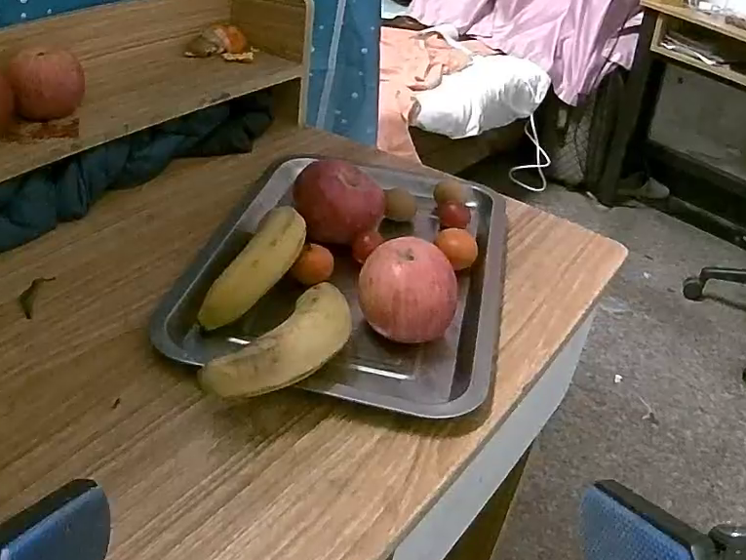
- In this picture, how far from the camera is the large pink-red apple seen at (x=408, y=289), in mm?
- 437 mm
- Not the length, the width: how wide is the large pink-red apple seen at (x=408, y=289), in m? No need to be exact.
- 0.06 m
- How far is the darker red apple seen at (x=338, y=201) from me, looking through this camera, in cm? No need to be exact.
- 52 cm
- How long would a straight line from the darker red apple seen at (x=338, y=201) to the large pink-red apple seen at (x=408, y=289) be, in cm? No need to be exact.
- 11 cm
